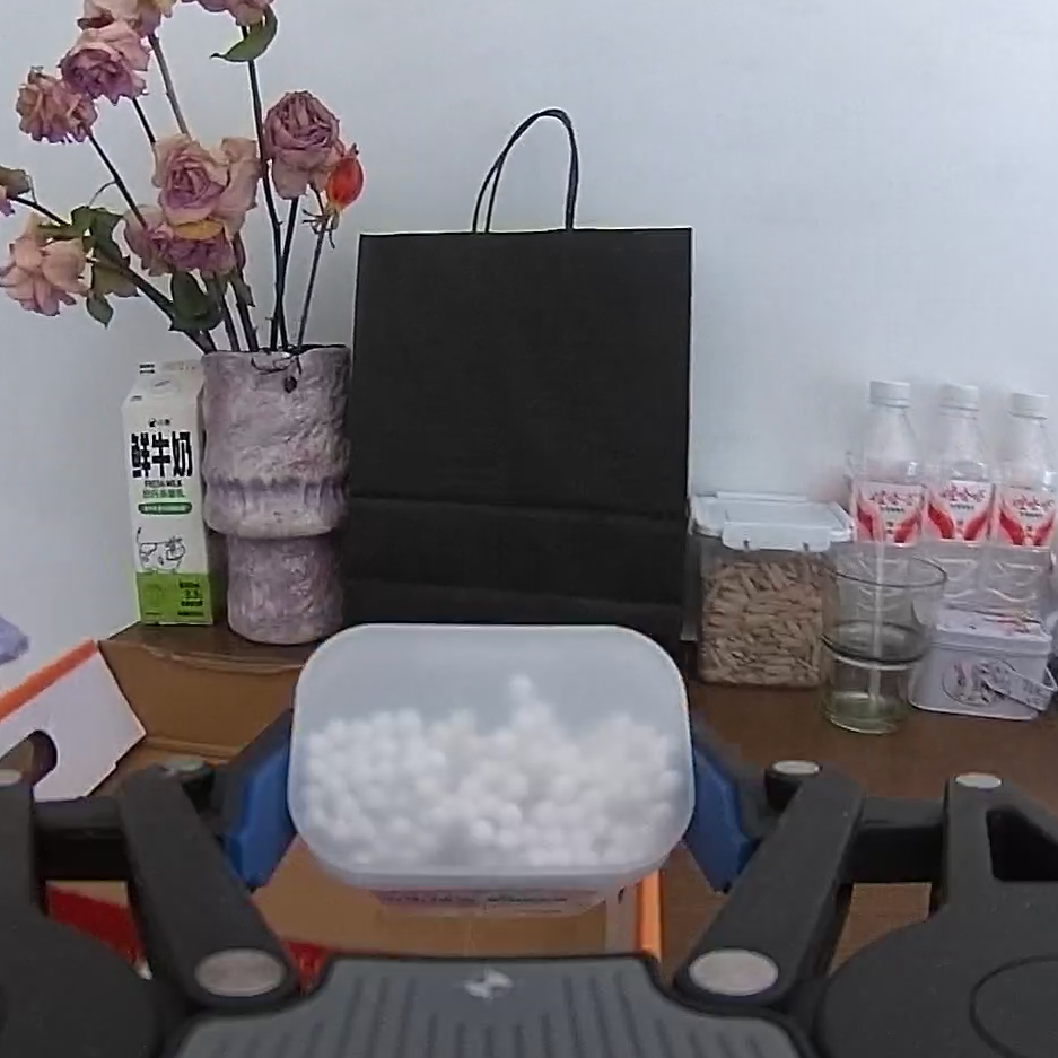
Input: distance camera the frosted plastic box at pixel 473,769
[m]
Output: 0.110 m
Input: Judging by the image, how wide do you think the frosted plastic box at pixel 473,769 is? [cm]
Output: 5.5 cm
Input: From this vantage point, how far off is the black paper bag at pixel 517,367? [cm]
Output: 58.7 cm
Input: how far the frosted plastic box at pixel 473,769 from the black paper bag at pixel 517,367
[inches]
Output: 19.7 in
